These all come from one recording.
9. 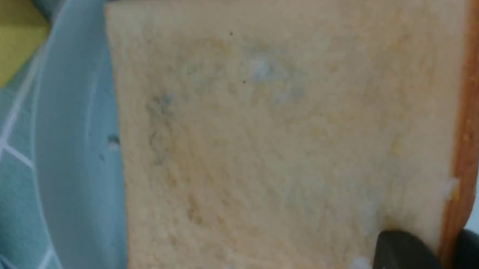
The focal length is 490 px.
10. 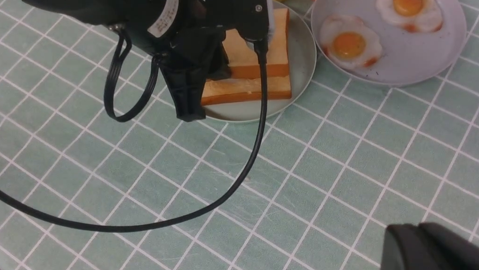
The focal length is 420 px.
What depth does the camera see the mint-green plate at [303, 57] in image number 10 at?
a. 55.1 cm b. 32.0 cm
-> a. 55.1 cm
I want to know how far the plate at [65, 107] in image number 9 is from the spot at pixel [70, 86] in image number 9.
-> 0.9 cm
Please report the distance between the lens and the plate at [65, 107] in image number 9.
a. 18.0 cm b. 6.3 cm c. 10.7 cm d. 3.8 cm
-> a. 18.0 cm
